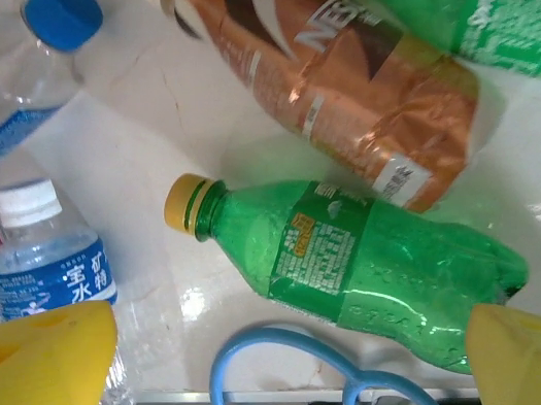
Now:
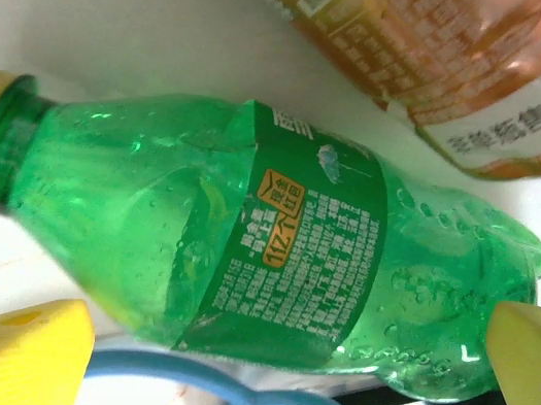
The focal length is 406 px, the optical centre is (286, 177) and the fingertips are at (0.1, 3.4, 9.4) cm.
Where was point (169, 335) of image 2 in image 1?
[265, 289]
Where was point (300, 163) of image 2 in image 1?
[316, 209]
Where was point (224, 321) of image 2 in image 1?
[282, 281]
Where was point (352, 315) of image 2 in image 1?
[342, 284]
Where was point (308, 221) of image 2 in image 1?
[315, 235]
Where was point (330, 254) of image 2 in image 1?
[326, 251]
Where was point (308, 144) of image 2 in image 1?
[325, 201]
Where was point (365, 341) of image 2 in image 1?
[356, 302]
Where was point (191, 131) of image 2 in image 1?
[270, 199]
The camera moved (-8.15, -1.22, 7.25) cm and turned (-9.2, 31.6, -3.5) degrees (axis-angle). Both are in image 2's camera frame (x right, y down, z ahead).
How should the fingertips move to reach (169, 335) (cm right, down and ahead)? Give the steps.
Same point in image 1: (265, 289)
Lens distortion: small
With the camera's turn undone = (265, 289) rotated by (9.2, -31.6, 3.5) degrees = (5, 226)
Parallax in x = 5 − 169 = -164 px
Pixels from centre = 5 − 286 = -281 px
Depth = (focal length × move right − pixels from centre × move ahead) / parallax = (406 × (-8.15) − (-281) × 7.25) / (-164) = (-3308.9 − (-2037.25)) / (-164) = -1271.65 / (-164) = 7.8 cm
Right of the camera = (x − centre x) × depth / focal length = (169 − 286) × 7.8 / 406 = -2.2 cm
Down from the camera = (y − centre y) × depth / focal length = (335 − 177) × 7.8 / 406 = 3.0 cm
Offset = (right, down, depth) − fingertips = (-2.2, 3.0, 7.8) − (0.1, 3.4, 9.4) = (-2.3, -0.4, -1.6) cm
Between the fingers? maybe
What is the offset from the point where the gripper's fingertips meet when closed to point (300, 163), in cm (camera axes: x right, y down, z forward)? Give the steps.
Same point in image 1: (316, 209)
Lens distortion: small
With the camera's turn undone = (316, 209) rotated by (9.2, -31.6, 3.5) degrees = (75, 136)
Parallax in x = 75 − 300 = -225 px
Pixels from centre = 75 − 286 = -211 px
Depth = (focal length × move right − pixels from centre × move ahead) / parallax = (406 × (-8.15) − (-211) × 7.25) / (-225) = (-3308.9 − (-1529.75)) / (-225) = -1779.15 / (-225) = 7.9 cm
Right of the camera = (x − centre x) × depth / focal length = (300 − 286) × 7.9 / 406 = 0.3 cm
Down from the camera = (y − centre y) × depth / focal length = (163 − 177) × 7.9 / 406 = -0.3 cm
Offset = (right, down, depth) − fingertips = (0.3, -0.3, 7.9) − (0.1, 3.4, 9.4) = (0.2, -3.7, -1.5) cm
Between the fingers? no
